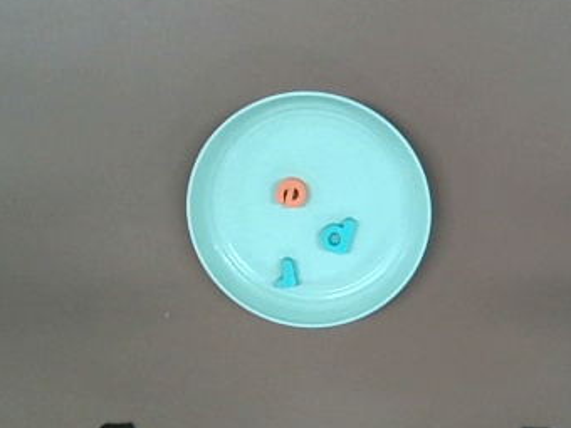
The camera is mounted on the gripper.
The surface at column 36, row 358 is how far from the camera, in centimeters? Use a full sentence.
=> Along the camera's viewing axis, the surface at column 36, row 358 is 63.9 centimeters out.
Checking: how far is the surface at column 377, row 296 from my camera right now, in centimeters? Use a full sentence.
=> The surface at column 377, row 296 appears at a camera distance of 54.5 centimeters.
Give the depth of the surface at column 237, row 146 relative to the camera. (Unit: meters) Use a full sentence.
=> The surface at column 237, row 146 is at a depth of 0.542 meters.
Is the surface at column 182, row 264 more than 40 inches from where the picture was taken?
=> Nope
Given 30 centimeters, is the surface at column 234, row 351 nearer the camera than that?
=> Nope
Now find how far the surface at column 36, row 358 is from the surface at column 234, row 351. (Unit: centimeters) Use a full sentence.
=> Measured in 3D, the distance from the surface at column 234, row 351 to the surface at column 36, row 358 is 18.7 centimeters.
